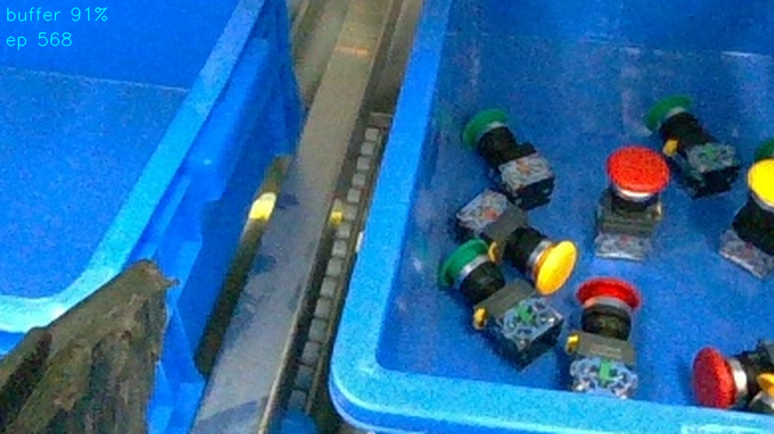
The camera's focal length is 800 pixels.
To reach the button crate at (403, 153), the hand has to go left.
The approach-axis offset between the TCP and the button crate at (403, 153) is 10.0 inches.
